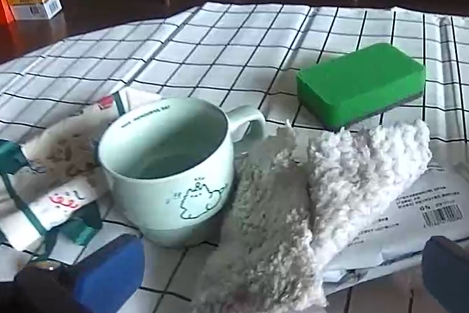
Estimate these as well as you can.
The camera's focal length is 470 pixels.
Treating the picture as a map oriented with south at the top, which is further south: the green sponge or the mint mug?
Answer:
The green sponge.
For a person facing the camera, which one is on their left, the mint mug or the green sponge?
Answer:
The green sponge.
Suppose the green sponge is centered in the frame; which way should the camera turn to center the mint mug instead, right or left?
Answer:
Left.
